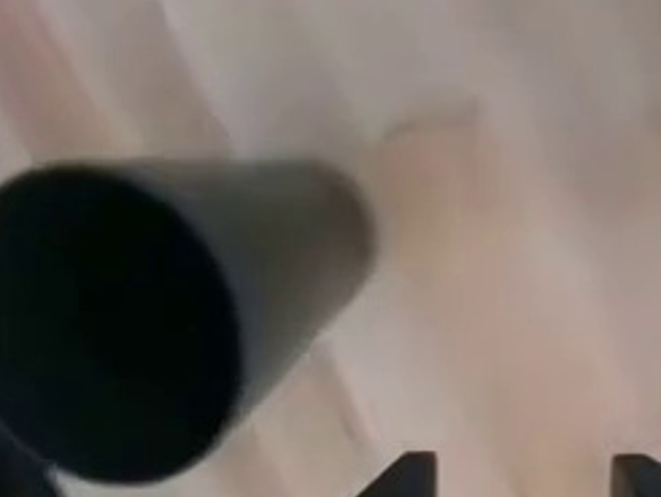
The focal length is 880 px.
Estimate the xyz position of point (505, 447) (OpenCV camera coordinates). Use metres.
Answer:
(0.066, 0.074, 0.319)

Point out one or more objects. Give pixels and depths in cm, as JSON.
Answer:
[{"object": "black cup", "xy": [144, 301], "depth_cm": 27.6}]

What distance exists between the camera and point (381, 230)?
0.321 meters

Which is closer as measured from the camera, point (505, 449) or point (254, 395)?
point (254, 395)

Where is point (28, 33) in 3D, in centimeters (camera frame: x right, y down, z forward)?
(-10.9, -7.8, 35.5)

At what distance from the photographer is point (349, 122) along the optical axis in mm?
319

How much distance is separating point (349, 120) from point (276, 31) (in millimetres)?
39

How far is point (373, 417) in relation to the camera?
13.19 inches

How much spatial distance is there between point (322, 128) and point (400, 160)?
0.031 m

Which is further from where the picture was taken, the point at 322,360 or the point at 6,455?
the point at 6,455

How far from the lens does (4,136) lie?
14.44 inches

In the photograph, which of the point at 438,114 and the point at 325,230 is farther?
the point at 438,114

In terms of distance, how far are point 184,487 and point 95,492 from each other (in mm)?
42

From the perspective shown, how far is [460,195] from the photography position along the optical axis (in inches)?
12.18

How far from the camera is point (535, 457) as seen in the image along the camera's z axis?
316mm

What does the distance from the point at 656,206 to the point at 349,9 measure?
0.407 ft

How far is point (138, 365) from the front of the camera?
25.8 centimetres

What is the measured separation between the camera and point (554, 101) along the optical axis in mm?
293
